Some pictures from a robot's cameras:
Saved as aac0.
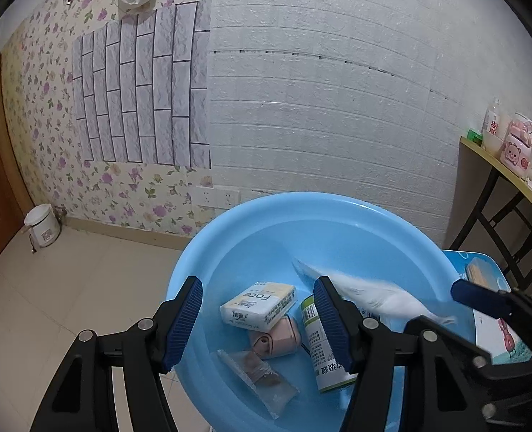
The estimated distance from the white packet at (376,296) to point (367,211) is 11.3 cm.
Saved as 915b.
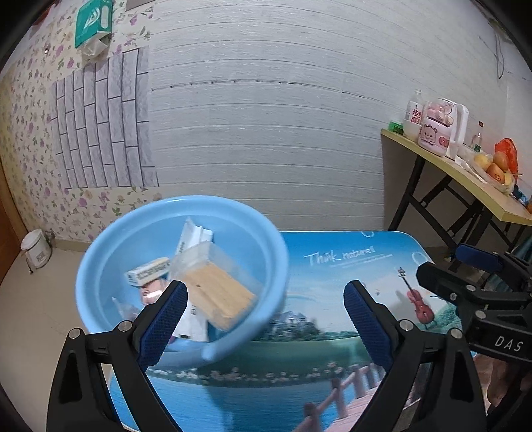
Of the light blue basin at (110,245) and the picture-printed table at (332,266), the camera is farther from the picture-printed table.
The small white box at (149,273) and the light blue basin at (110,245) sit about 7.2 cm from each other.
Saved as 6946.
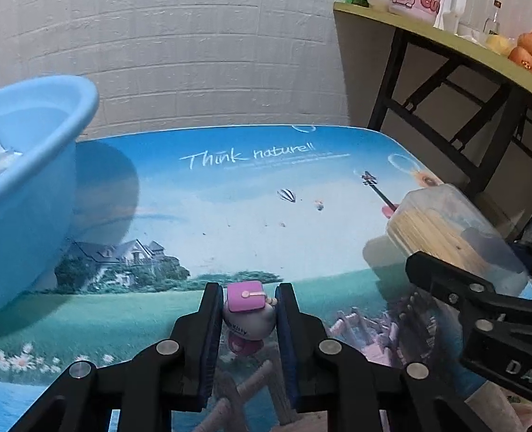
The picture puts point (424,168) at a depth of 35.0 cm.
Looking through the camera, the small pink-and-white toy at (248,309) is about 10.5 cm away.
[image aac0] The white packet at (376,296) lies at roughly 14.8 cm from the camera.
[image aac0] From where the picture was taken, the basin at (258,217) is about 22.3 cm away.
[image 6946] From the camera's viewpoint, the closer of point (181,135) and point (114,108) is point (181,135).
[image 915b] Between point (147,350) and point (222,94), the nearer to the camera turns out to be point (147,350).
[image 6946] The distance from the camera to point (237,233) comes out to 21.3 cm.
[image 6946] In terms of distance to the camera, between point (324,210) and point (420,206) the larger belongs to point (324,210).
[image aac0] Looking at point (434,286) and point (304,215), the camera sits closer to point (434,286).
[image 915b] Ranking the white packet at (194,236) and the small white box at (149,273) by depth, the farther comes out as the white packet.
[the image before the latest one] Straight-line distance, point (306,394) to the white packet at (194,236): 25.8 cm.
